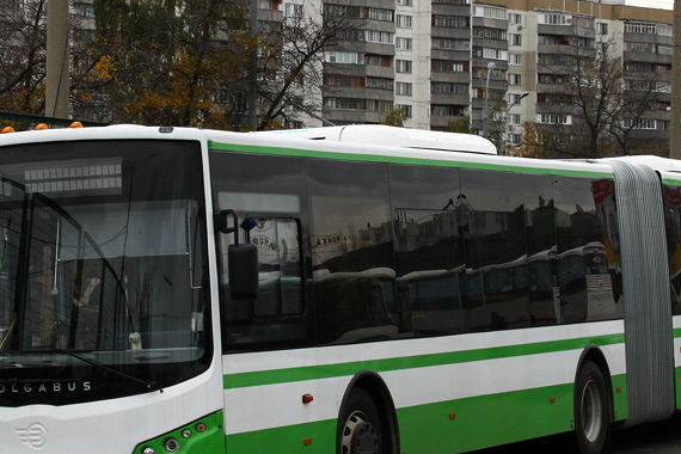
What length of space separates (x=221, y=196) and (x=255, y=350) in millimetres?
1048

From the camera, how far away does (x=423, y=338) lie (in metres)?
11.8

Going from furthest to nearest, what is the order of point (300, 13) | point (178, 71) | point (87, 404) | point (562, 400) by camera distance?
point (300, 13) > point (178, 71) > point (562, 400) > point (87, 404)

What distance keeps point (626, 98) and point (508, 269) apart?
5515 centimetres

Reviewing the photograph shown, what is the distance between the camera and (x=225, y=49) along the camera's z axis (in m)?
45.9

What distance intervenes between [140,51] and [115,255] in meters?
35.7

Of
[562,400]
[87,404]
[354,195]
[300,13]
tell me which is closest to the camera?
[87,404]

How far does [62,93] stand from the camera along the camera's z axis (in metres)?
14.6

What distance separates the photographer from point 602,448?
14889mm

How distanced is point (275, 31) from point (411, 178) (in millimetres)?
34157

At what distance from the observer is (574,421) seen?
14.1 meters

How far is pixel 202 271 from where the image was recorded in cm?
953

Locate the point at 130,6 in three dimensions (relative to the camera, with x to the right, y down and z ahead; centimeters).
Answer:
(-647, -681, 4631)

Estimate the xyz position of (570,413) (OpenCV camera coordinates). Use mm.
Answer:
(2162, 1757, 14036)

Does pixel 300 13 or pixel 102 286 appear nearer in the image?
pixel 102 286

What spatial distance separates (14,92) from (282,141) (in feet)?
112

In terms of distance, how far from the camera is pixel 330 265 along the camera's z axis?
10.8m

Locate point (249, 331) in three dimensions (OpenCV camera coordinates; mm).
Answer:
(-602, 689, 9870)

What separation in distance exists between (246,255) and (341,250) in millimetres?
1581

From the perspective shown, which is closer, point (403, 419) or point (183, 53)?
point (403, 419)

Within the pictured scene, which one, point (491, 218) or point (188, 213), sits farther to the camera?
point (491, 218)

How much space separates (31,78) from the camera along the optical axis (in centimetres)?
4498

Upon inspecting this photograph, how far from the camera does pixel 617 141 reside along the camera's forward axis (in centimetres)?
6467
